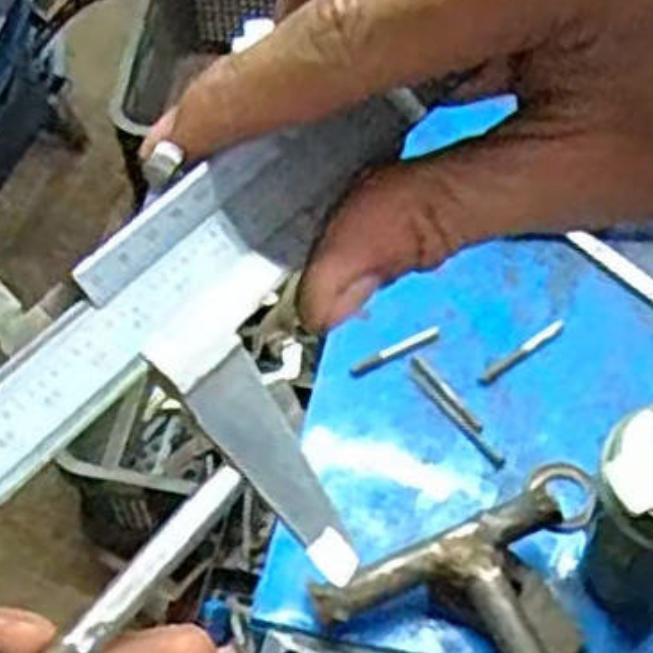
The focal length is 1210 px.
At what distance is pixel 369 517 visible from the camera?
80.0 cm

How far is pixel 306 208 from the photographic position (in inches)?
8.69

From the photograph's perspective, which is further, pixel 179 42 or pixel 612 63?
pixel 179 42

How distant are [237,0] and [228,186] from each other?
5.371ft

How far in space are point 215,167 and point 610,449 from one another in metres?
0.477

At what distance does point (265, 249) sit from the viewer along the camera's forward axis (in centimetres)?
21.6

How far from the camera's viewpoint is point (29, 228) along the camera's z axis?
67.64 inches

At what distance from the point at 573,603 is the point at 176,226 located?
1.933ft

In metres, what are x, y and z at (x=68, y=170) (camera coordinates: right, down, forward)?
(-0.378, -0.228, 1.777)

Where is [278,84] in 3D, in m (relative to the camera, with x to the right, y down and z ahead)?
(-0.008, -0.041, 0.204)

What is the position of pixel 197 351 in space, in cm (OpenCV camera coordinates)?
(-2.2, 0.4, 20.6)

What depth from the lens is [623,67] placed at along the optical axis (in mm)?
201

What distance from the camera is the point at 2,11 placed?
1.295m

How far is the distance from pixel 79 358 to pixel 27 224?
156.9 cm

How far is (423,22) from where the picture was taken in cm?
19.5

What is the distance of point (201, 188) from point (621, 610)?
1.952 feet

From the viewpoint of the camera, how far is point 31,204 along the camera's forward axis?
5.632ft

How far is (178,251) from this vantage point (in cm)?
20.9

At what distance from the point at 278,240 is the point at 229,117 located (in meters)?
0.024
